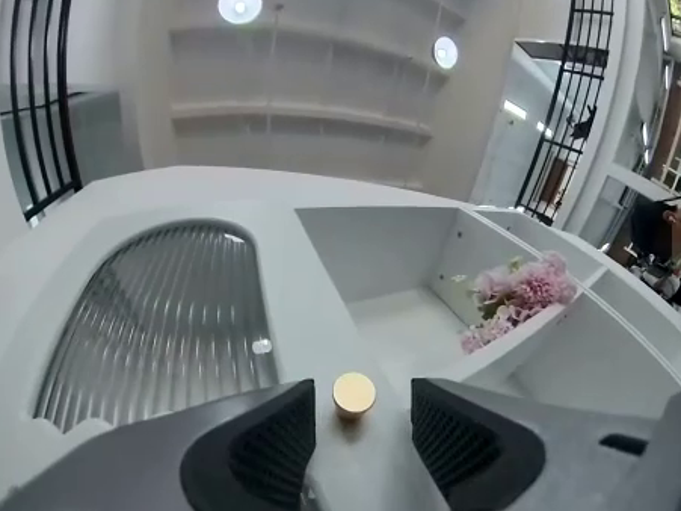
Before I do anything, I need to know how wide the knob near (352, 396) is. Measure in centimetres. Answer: Just about 1.7 centimetres.
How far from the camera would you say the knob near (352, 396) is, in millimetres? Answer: The camera is 86 millimetres from the knob near (352, 396).
